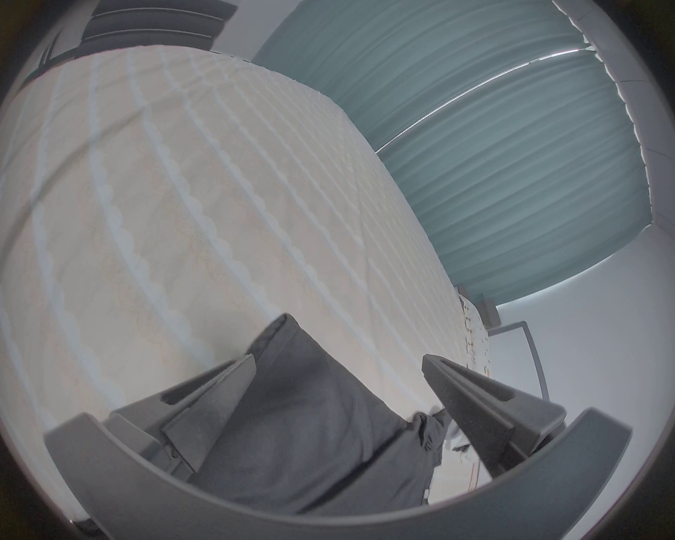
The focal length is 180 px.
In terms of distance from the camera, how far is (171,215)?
133 mm

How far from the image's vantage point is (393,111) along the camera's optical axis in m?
1.007

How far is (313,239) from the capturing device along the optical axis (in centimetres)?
26.6

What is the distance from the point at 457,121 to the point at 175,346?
5.301 feet

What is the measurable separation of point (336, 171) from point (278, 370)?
43.8cm

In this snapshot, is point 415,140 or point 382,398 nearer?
point 382,398

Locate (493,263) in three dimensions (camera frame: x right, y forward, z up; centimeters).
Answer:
(132.1, 124.4, 5.1)

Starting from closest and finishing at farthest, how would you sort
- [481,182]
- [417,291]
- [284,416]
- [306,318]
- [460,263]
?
[284,416]
[306,318]
[417,291]
[481,182]
[460,263]

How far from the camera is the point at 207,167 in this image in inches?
6.88

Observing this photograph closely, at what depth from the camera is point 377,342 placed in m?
0.287

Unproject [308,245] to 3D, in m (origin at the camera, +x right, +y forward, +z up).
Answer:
(-0.041, 0.255, 0.034)

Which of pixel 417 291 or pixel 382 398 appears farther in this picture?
pixel 417 291

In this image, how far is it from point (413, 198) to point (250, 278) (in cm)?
142.9

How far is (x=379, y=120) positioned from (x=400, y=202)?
0.789 meters

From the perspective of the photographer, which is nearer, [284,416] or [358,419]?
[284,416]

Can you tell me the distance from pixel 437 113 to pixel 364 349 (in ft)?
4.915

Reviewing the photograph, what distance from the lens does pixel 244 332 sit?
0.152 metres

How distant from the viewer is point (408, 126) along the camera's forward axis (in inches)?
40.51

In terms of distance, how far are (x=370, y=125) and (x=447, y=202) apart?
812 millimetres

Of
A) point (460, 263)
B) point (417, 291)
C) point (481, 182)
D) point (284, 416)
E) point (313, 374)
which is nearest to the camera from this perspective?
point (284, 416)

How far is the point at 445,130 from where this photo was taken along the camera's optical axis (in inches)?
37.17

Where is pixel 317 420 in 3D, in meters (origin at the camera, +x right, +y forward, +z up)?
(-0.020, 0.153, -0.154)

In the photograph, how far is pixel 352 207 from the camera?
404 millimetres
